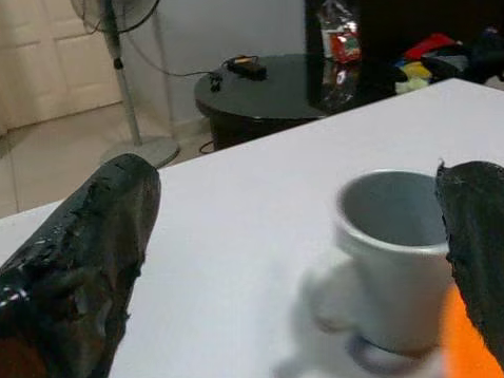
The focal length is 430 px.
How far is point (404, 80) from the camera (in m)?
1.33
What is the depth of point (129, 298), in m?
0.08
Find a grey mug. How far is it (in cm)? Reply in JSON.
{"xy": [389, 262], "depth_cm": 23.4}
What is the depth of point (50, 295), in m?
0.06
